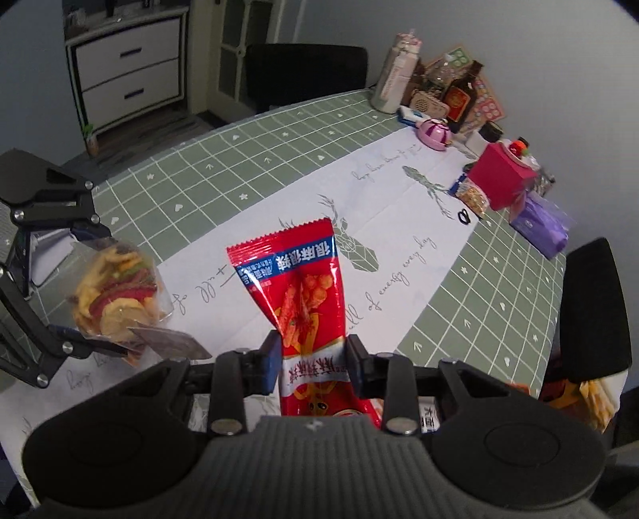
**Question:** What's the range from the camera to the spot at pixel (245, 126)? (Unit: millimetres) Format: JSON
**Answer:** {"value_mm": 569}

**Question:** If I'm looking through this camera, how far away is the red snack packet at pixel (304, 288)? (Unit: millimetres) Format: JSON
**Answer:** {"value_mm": 148}

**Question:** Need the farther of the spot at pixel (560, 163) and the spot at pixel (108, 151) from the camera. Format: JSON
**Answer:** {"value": "spot at pixel (108, 151)"}

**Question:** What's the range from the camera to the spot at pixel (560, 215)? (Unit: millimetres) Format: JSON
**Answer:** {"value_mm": 524}

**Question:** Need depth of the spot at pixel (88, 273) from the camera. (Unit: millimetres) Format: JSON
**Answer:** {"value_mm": 157}

